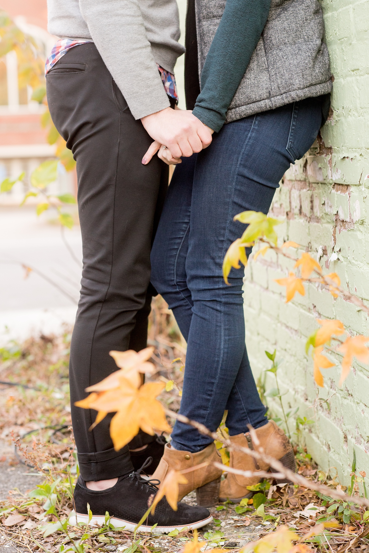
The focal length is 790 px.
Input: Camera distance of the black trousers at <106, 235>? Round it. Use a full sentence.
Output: From the lens, the black trousers at <106, 235> is about 165 centimetres away.
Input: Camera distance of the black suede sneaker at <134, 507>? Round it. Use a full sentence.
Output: From the lens, the black suede sneaker at <134, 507> is about 169 centimetres away.
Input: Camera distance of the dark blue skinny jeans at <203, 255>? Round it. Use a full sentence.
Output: From the lens, the dark blue skinny jeans at <203, 255> is about 168 centimetres away.
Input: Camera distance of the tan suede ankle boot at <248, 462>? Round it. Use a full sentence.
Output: From the lens, the tan suede ankle boot at <248, 462> is about 179 centimetres away.
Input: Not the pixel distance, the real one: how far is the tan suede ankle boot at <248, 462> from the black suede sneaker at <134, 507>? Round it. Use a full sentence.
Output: In the real scene, the tan suede ankle boot at <248, 462> and the black suede sneaker at <134, 507> are separated by 28 centimetres, point to point.
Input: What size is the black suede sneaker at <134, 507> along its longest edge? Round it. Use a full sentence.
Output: A ruler laid along the black suede sneaker at <134, 507> would read about 30 centimetres.
